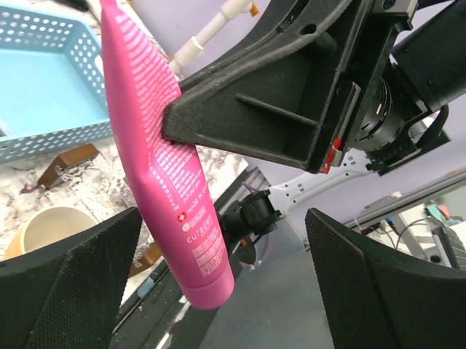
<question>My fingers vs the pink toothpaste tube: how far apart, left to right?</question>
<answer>left by 2.0 centimeters</answer>
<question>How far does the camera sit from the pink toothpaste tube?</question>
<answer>10.6 centimeters</answer>
